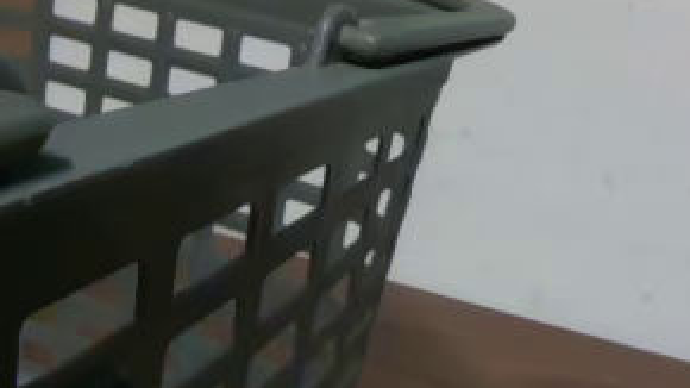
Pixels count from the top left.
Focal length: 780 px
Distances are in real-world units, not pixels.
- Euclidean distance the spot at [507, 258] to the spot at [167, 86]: 36.5 centimeters
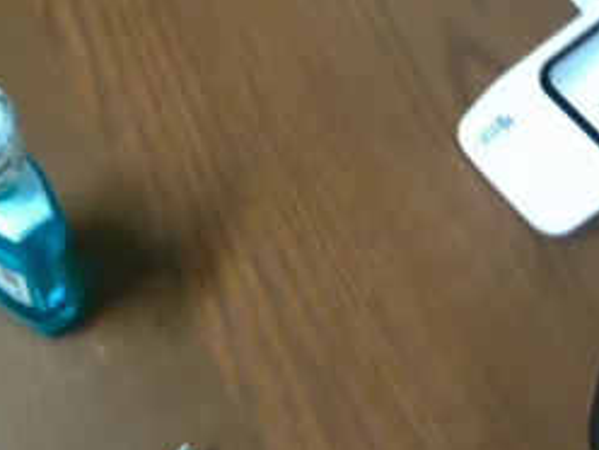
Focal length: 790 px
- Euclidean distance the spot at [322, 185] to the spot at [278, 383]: 12.1 centimeters
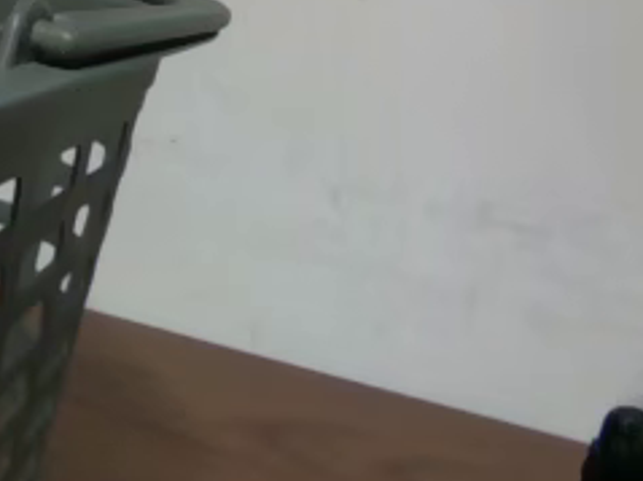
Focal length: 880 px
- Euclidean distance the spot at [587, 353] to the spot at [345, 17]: 29.0 centimeters
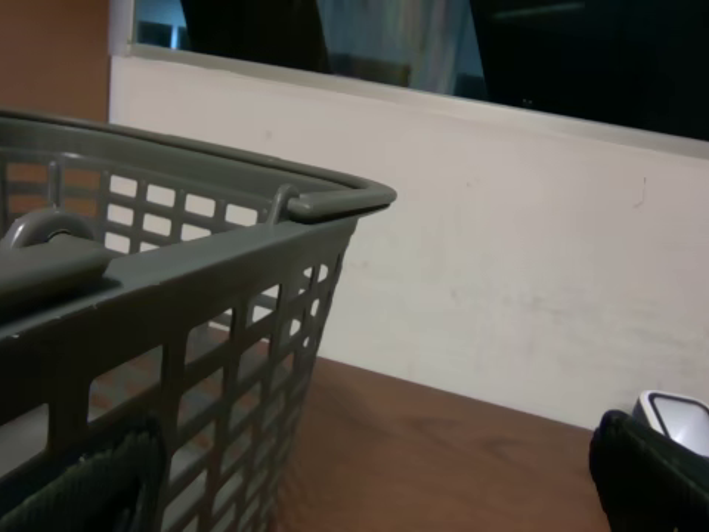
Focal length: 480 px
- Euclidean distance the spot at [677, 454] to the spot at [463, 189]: 53.7 centimeters
